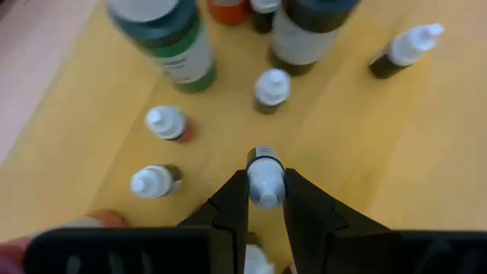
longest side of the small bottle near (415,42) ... 0.046 m
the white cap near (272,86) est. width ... 0.019 m
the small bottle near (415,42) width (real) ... 0.017 m
